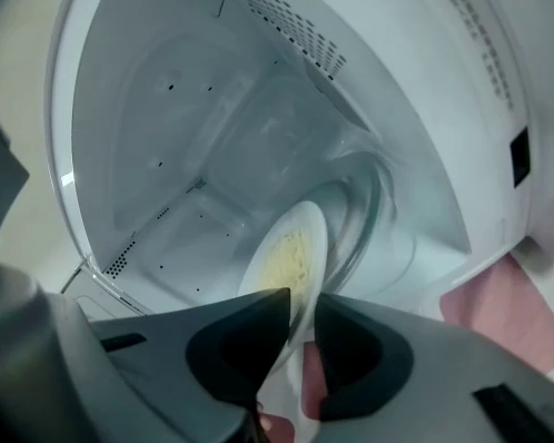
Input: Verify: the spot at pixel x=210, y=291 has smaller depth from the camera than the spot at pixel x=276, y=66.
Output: no
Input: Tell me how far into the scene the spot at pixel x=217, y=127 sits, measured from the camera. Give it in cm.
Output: 24.5 cm
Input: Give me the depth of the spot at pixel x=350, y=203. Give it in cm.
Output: 15.3 cm
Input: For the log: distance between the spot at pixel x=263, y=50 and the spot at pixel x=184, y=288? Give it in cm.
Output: 33.0 cm
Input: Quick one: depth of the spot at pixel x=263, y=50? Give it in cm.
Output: 14.3 cm
